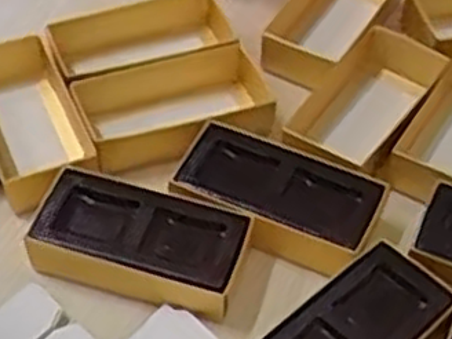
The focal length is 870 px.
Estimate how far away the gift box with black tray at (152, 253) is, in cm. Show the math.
Edges: (34, 217), (237, 270)
Real size: about 11.6 cm
Apparent size = sqrt((237 - 34)^2 + (270 - 217)^2) = 210 px
Depth = focal length * real size / apparent size = 870 * 11.6 / 210 = 48.1 cm
